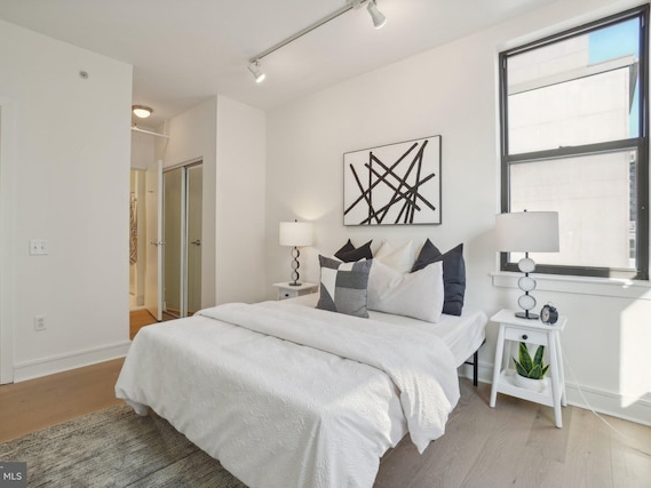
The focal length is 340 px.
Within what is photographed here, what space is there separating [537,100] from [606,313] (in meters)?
1.60

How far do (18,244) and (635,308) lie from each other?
14.4ft

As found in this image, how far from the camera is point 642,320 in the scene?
2.14 meters

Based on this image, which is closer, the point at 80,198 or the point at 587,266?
the point at 587,266

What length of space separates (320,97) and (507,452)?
349cm

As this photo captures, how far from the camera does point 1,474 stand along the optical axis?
1.49 m

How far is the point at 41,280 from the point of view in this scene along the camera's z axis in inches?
106

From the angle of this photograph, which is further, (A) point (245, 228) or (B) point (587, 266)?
(A) point (245, 228)

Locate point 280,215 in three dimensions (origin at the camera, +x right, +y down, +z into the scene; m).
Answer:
(-0.56, -0.35, 4.15)

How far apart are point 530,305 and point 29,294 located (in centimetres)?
380

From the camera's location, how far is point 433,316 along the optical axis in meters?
2.25

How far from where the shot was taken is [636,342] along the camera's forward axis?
2159mm

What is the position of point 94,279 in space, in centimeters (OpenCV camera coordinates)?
(-212, 33, 300)

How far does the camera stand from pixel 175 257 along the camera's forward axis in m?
4.78

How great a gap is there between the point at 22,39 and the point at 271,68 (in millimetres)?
1995

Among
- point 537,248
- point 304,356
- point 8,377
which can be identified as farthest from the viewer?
point 8,377

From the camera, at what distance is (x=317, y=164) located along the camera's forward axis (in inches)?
148

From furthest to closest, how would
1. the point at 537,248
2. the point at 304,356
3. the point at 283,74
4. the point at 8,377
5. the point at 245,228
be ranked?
the point at 245,228 → the point at 283,74 → the point at 8,377 → the point at 537,248 → the point at 304,356

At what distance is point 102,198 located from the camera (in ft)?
9.95

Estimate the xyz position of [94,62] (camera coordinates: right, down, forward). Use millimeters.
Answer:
(-2084, -1638, 2949)

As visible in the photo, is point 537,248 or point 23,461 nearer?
point 23,461

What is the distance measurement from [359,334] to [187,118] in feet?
12.5

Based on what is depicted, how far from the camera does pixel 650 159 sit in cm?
213
